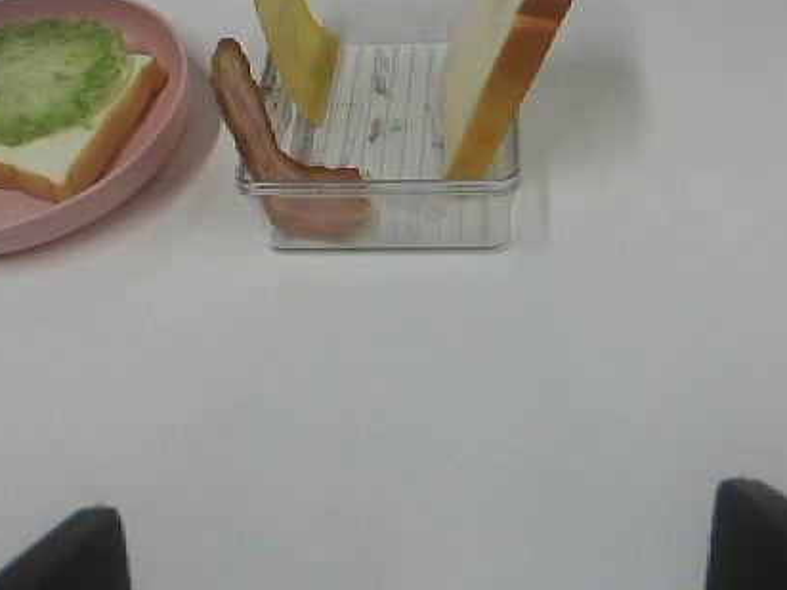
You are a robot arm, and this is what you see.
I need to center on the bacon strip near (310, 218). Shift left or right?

Left

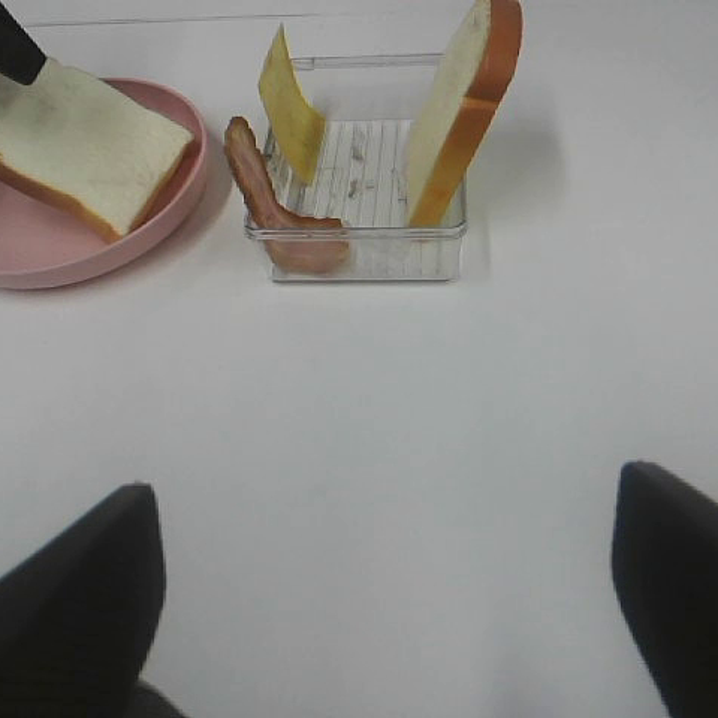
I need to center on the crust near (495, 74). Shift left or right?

Right

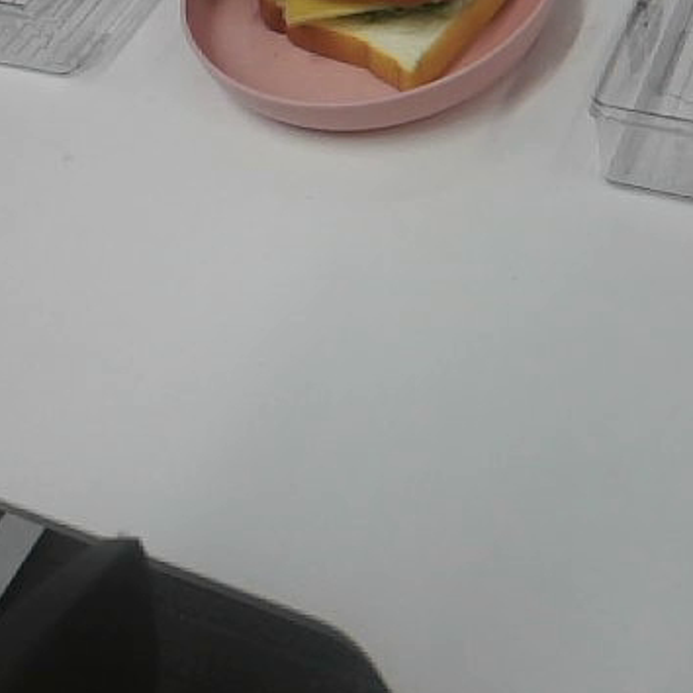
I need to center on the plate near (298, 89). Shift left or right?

Left

